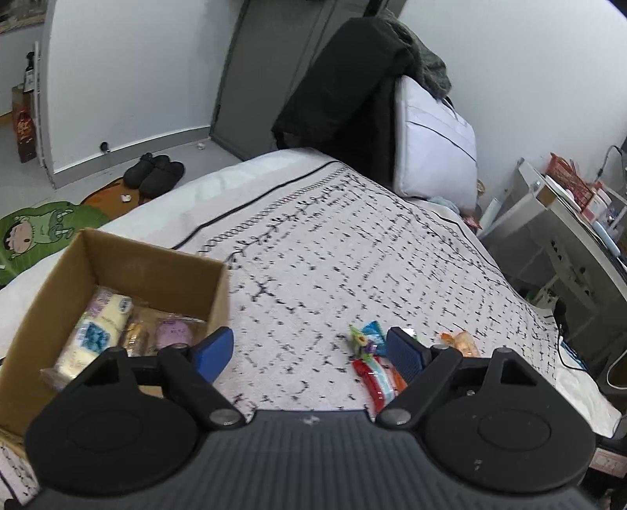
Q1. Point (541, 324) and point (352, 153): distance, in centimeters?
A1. My estimate is 56.2 cm.

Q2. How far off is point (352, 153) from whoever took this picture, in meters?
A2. Looks like 0.595 m.

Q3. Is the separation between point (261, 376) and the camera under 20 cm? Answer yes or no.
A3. no

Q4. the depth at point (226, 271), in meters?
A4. Point (226, 271) sits about 0.227 m away.

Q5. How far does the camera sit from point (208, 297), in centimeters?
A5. I'd estimate 25.0 cm.

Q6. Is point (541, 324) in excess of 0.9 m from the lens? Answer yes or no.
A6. no

